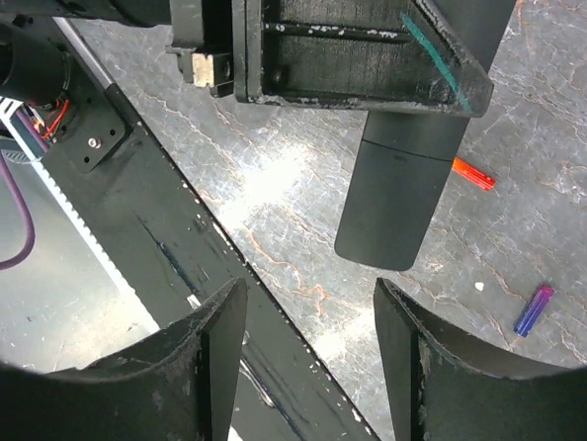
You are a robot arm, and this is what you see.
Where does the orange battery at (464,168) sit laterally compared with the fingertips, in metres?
Right 0.120 metres
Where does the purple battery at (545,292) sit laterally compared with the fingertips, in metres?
Right 0.180 metres
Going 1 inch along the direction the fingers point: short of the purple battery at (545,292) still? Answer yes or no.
Yes
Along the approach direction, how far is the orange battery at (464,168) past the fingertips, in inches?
5.8 inches
